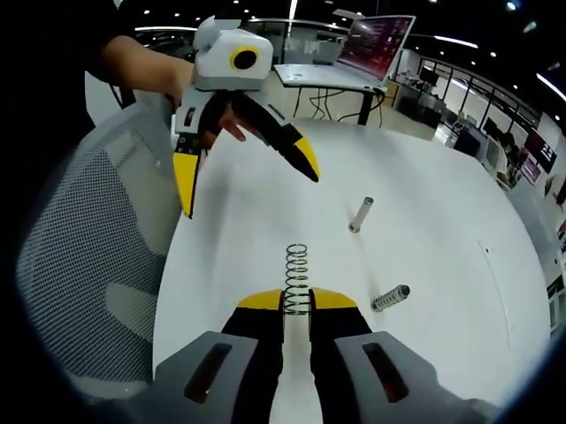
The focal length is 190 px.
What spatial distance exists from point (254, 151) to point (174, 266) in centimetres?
26.8

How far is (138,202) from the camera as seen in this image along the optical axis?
0.189 m

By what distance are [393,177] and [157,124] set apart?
0.456 meters

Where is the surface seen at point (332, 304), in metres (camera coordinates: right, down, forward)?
(0.022, 0.049, 0.087)

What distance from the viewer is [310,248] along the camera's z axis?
8.92 inches

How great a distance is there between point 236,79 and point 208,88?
2.9cm

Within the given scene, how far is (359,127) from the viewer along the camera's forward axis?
20.68 inches

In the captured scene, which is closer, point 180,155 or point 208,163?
point 180,155

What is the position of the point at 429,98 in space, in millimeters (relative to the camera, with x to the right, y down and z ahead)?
(3598, -2892, 3231)

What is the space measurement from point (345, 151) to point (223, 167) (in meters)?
0.266

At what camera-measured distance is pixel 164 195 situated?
0.770 feet

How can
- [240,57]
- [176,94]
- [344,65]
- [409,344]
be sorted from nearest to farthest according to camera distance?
1. [240,57]
2. [409,344]
3. [176,94]
4. [344,65]

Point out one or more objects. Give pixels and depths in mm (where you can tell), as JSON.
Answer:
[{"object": "table", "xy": [221, 265], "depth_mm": 200}, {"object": "mesh chair", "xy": [80, 256]}, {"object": "spring", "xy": [296, 265], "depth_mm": 209}]

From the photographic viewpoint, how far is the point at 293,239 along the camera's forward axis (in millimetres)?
233

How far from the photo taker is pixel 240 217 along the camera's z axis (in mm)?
250

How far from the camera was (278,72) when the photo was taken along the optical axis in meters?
0.408

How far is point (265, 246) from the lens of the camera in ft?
0.733

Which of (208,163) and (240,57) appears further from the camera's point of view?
(208,163)
